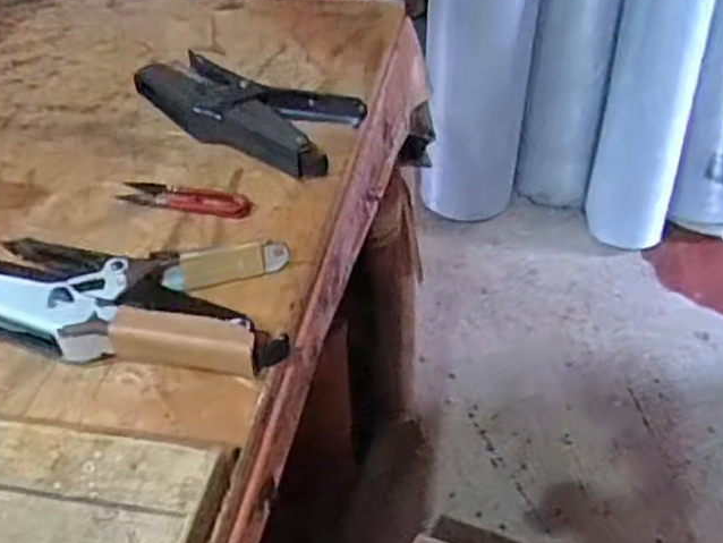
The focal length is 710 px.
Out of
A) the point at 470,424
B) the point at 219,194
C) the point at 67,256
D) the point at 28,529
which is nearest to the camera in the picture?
the point at 28,529

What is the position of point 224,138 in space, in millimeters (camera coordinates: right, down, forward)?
(-102, -99, 534)

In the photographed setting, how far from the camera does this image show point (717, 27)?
1.496 m

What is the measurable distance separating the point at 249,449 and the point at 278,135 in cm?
24.8

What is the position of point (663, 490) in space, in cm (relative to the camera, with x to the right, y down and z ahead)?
(50.6, 36.6, 117.9)

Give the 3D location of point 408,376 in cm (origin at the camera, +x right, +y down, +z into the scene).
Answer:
(7.8, 17.4, 116.9)

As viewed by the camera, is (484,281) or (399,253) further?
(484,281)

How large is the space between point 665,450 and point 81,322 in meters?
1.122

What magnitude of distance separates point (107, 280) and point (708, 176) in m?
1.564

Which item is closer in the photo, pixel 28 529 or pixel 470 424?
pixel 28 529

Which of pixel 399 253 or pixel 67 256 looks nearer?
pixel 67 256

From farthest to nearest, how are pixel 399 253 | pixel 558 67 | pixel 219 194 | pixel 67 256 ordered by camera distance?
pixel 558 67, pixel 399 253, pixel 219 194, pixel 67 256

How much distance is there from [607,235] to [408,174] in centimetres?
94.3

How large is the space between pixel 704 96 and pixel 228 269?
4.787ft

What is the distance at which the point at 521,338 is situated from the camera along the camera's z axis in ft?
4.753

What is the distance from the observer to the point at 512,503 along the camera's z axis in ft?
3.882

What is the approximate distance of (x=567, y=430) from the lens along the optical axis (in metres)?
1.297

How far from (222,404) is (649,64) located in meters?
1.363

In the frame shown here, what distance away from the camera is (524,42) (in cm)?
153.7

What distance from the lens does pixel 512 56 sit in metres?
1.561

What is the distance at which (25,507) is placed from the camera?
309 millimetres

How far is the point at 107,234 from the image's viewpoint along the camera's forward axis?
0.486 metres

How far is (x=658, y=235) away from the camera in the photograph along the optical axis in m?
1.661
